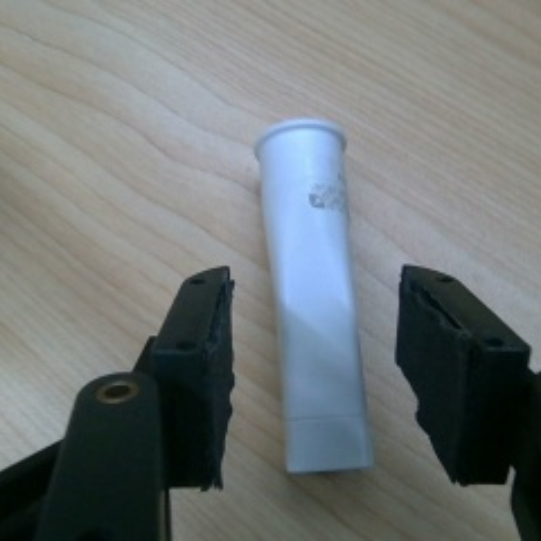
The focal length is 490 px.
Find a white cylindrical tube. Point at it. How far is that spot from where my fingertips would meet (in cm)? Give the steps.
Where the fingertips would meet: at (313, 298), depth ≈ 11.2 cm
White cylindrical tube: at (300, 149), depth ≈ 12.9 cm
Ahead = object depth − fingertip depth = 12.9 − 11.2 = 1.7 cm
Right of the fingertips ≈ -0.2 cm
Down from the fingertips ≈ -3.8 cm
Straight-line distance = √(ahead² + right² + down²) = √(1.7² + (-0.2)² + (-3.8)²) = 4.2 cm
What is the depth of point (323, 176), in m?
0.127
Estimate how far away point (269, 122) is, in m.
0.161
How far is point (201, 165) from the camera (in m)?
0.155
